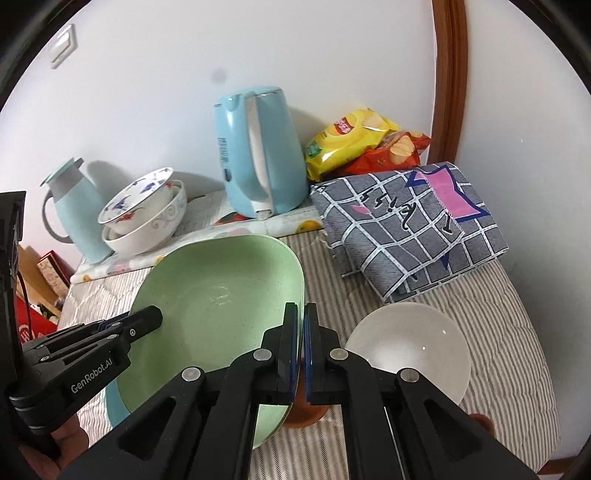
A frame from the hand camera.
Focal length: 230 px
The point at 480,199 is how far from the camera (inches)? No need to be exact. 11
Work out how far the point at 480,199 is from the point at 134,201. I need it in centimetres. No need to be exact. 67
